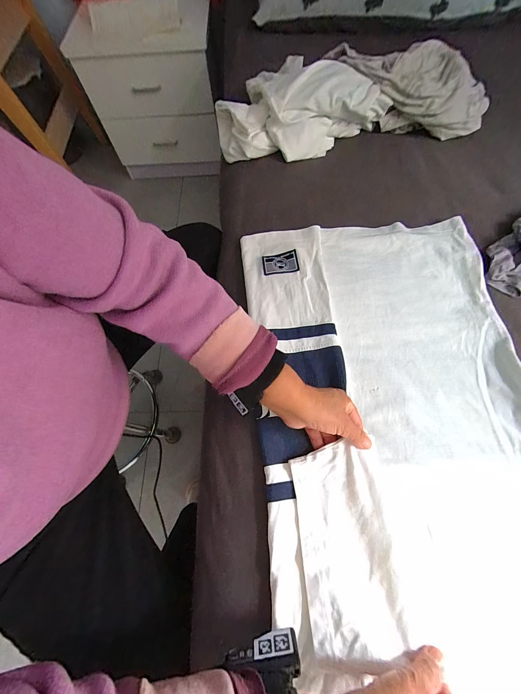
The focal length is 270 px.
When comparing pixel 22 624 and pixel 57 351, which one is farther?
pixel 22 624

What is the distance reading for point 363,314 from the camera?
1.458 ft

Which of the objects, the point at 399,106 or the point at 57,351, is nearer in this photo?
the point at 57,351

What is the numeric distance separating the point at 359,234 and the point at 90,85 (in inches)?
51.69

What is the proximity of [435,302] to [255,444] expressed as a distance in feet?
1.21

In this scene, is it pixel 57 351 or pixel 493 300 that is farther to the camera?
pixel 493 300

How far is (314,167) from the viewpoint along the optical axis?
0.61 m

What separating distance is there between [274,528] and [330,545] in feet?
0.22

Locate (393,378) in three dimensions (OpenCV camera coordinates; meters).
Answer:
(0.195, 0.046, 0.400)

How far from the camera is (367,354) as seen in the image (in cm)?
41.8

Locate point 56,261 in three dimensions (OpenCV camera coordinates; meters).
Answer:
(-0.142, -0.060, 0.190)

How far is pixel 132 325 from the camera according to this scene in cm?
26.9

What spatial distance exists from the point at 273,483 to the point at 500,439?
31.0cm

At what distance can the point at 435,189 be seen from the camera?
0.61m

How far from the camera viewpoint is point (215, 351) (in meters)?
0.28

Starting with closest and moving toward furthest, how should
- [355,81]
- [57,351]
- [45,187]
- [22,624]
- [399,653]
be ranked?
1. [45,187]
2. [57,351]
3. [399,653]
4. [22,624]
5. [355,81]

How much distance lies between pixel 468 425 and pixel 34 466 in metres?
0.49

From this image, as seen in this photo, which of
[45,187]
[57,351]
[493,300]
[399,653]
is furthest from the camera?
[493,300]

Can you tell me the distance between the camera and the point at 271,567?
0.31 meters

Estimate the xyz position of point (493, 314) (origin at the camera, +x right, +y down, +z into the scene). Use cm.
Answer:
(36.8, -5.1, 43.2)

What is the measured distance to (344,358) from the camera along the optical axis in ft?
1.35

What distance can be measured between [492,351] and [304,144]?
541mm

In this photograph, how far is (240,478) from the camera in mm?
373
